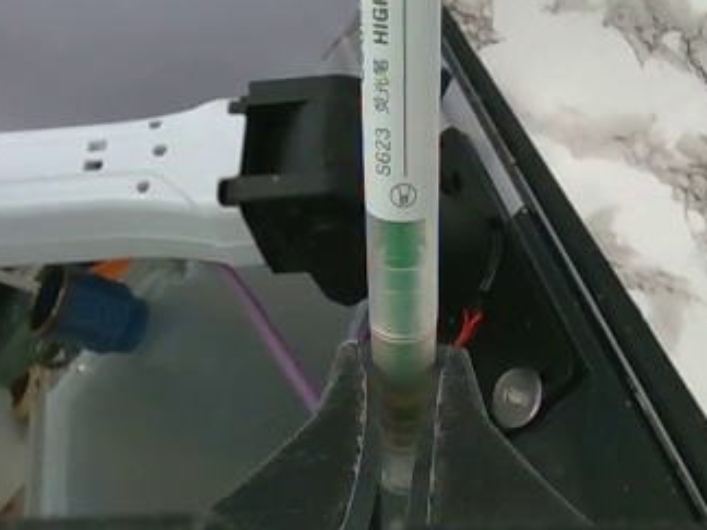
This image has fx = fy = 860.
Camera-to-point (646,241) range?

380 millimeters

Estimate how far from the lens point (22,408) is.

2745 millimeters

What's the depth to point (548,299)?

408 millimeters

What is the Euclidean distance between point (22,408) and point (684,245)?

2683 millimeters

From the camera's viewpoint, is point (627,193) closer in than point (33,280)?

Yes

i need the depth for point (306,112)

375 millimeters

